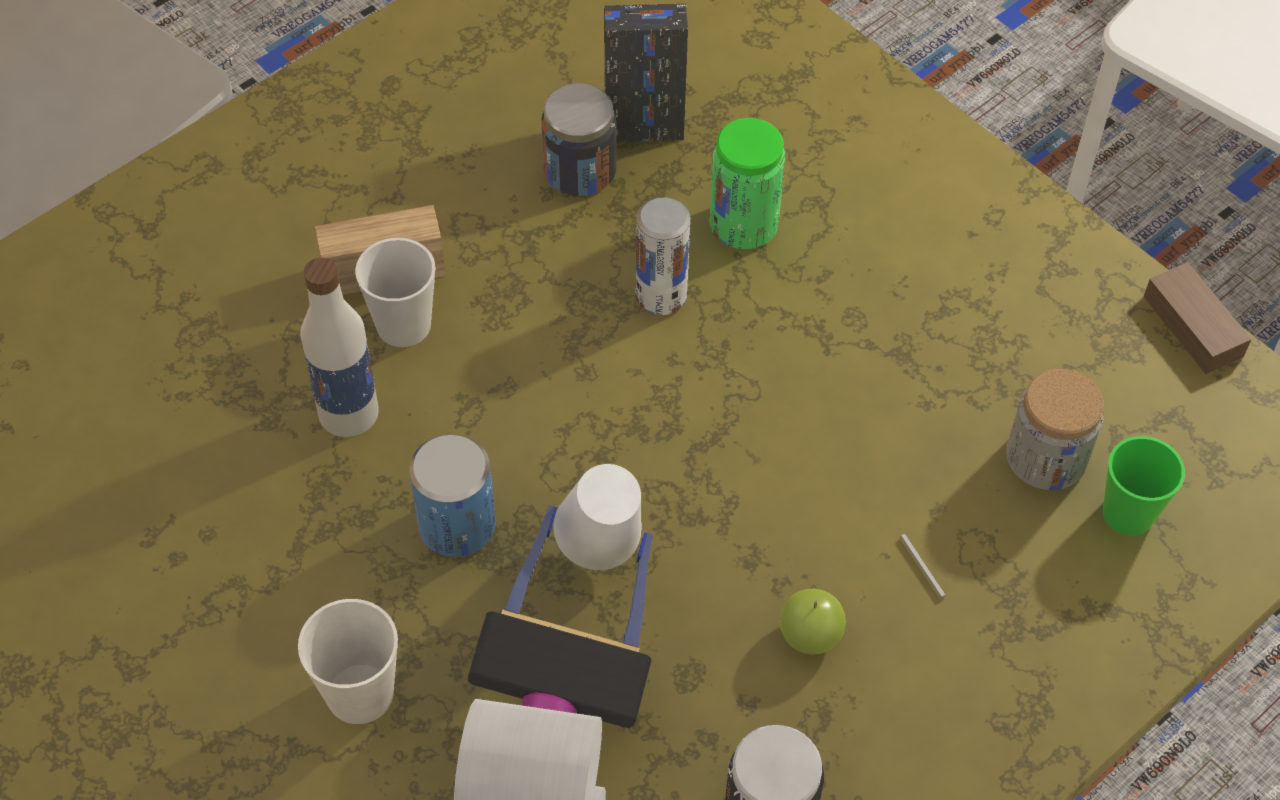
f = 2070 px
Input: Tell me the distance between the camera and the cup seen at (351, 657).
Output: approx. 1.89 m
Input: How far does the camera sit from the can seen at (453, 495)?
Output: approx. 1.88 m
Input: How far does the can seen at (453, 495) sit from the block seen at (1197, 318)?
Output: approx. 0.78 m
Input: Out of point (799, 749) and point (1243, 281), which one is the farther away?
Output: point (1243, 281)
